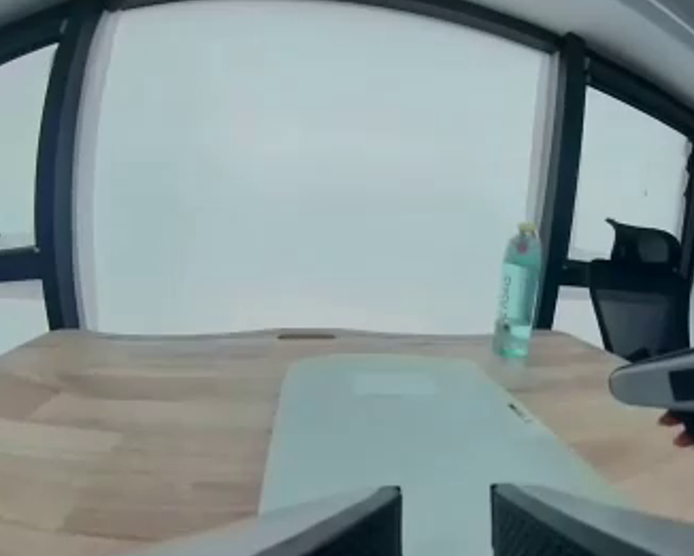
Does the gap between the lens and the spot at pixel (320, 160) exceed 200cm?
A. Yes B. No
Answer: B
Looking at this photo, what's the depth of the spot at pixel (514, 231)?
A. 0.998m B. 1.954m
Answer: A
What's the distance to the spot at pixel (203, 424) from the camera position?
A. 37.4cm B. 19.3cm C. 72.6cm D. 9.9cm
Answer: A
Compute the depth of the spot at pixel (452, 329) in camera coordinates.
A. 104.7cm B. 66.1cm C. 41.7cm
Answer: A
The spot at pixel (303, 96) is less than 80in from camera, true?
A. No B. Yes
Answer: B
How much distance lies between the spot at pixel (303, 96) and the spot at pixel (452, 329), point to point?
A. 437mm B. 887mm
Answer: B
